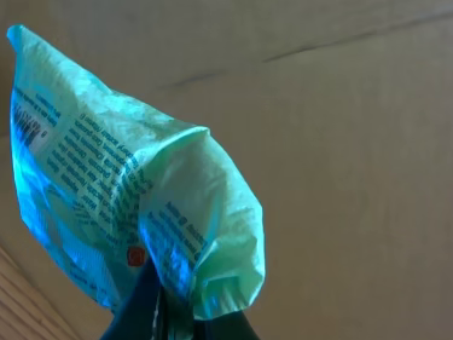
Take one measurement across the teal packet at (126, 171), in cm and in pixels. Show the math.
Real size ≈ 5.0 cm
Edge pixels: (63, 269), (165, 113)
Apparent size = √((165 − 63)² + (269 − 113)²) = 186 px
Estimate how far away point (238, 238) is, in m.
0.079
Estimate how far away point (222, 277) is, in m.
0.076
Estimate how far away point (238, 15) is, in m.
0.207
